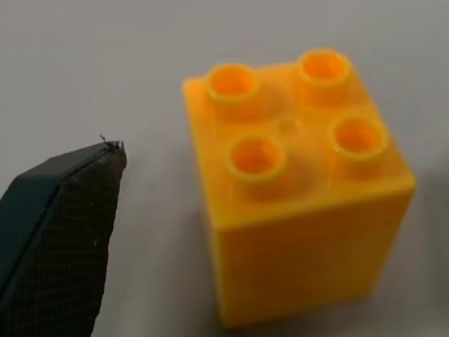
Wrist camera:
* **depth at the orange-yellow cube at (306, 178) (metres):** 0.079
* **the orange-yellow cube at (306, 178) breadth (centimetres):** 3.2
